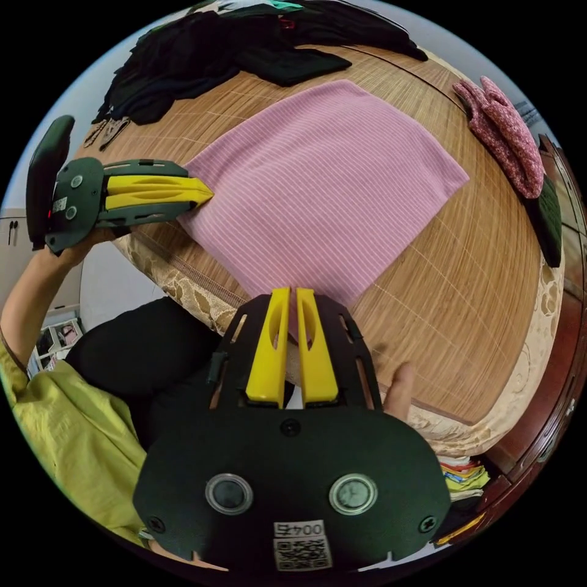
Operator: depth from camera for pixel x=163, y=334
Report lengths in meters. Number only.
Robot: 0.289
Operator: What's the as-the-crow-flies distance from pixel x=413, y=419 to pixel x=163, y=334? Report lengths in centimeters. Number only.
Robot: 58.8
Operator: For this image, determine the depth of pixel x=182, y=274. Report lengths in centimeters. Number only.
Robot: 27.3
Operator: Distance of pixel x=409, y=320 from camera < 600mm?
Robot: Yes.
